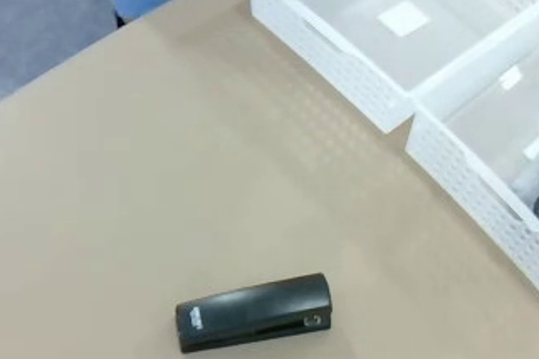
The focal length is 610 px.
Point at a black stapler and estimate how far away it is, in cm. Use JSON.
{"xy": [287, 307], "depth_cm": 43.2}
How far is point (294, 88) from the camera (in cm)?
56.2
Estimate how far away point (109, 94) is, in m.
0.563
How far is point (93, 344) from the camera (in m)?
0.474
